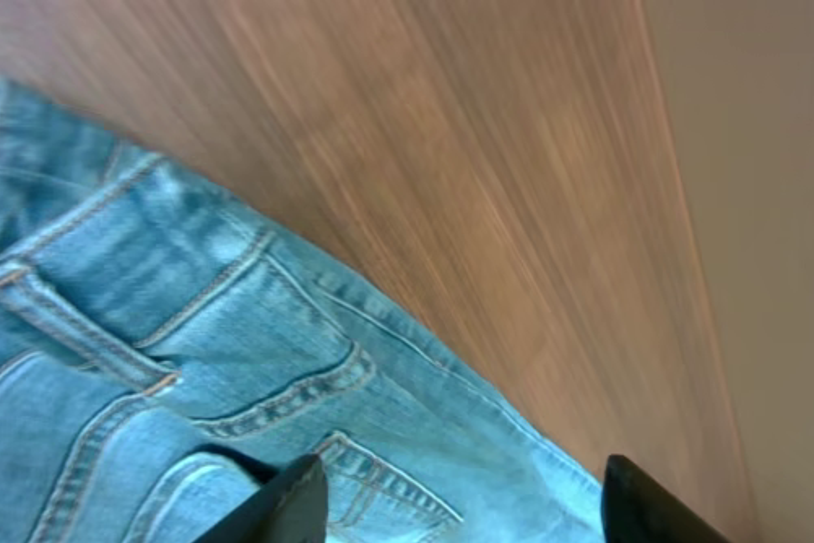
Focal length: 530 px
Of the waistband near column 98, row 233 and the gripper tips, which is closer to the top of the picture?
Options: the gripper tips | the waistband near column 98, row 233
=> the waistband near column 98, row 233
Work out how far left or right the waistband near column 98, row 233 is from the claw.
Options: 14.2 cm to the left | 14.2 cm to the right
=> 14.2 cm to the left
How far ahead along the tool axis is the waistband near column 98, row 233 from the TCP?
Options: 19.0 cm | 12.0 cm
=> 12.0 cm
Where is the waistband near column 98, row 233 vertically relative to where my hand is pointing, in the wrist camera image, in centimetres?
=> 0.5 cm up
